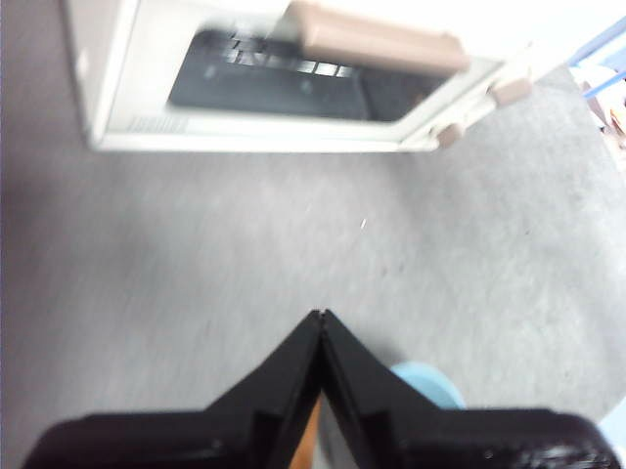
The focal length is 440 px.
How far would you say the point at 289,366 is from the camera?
0.095 meters

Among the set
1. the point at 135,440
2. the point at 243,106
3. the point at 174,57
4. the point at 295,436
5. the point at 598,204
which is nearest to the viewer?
the point at 135,440

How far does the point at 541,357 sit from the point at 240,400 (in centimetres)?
54.4

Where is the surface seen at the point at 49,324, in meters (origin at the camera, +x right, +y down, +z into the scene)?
(-0.177, 0.059, 0.292)

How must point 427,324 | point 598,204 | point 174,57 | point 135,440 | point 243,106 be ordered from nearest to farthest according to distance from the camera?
point 135,440 → point 174,57 → point 243,106 → point 427,324 → point 598,204

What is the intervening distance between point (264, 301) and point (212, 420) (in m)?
0.322

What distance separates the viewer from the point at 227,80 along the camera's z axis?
300 mm

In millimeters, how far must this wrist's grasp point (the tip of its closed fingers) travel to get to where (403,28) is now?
234

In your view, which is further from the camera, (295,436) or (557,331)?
(557,331)

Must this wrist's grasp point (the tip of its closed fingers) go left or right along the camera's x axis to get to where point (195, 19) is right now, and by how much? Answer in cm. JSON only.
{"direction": "left", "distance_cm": 6.7}

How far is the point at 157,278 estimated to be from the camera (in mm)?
336

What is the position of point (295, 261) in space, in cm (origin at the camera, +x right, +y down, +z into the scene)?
(-2.2, 2.4, 40.3)

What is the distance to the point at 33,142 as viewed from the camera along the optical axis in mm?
325

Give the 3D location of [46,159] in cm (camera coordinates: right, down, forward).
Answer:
(-20.0, -5.5, 32.6)

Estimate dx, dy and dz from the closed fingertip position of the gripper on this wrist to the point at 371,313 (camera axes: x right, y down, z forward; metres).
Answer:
(0.048, 0.046, 0.304)

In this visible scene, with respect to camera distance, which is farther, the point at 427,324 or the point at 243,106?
the point at 427,324

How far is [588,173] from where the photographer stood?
0.755m

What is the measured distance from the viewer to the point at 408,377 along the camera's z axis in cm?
38.1

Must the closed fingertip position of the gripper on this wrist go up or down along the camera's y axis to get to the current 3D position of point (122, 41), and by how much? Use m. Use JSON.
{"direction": "up", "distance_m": 0.134}

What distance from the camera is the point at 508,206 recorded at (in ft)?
1.980

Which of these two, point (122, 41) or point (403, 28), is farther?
point (403, 28)

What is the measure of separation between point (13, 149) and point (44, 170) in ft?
0.081

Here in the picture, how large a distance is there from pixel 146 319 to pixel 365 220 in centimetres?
23.6

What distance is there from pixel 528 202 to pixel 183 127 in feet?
1.633

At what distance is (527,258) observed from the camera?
586 millimetres

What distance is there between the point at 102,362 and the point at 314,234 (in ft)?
0.679

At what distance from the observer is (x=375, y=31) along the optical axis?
26.7cm
